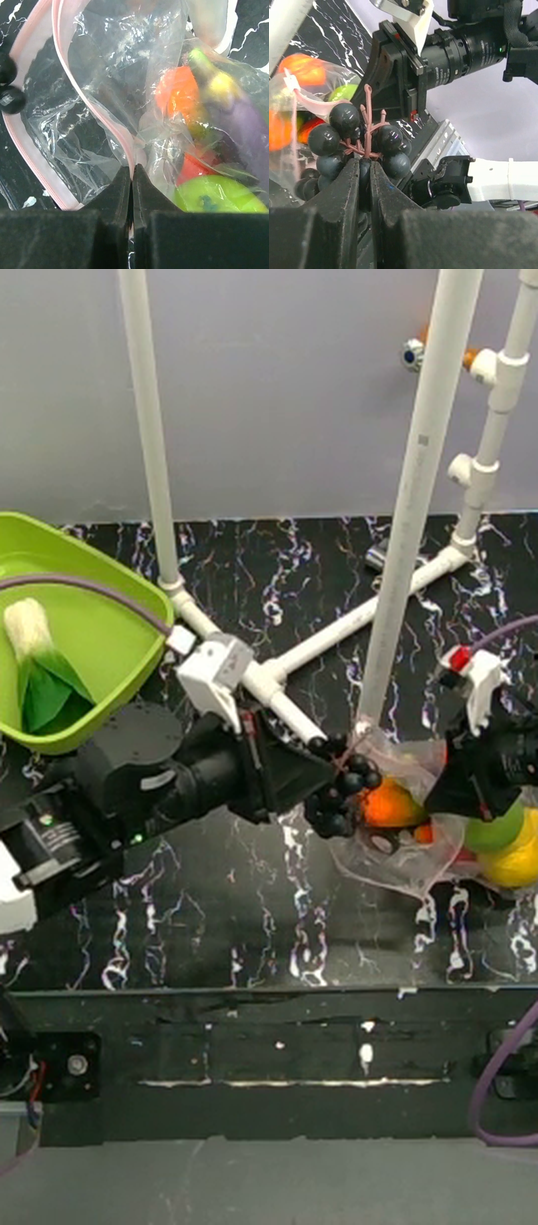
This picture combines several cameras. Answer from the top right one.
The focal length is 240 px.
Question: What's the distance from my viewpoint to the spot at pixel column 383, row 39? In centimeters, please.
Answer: 24.2 centimeters.

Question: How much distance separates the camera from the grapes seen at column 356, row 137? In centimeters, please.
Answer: 15.4 centimeters.

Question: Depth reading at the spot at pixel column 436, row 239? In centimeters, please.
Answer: 3.2 centimeters.

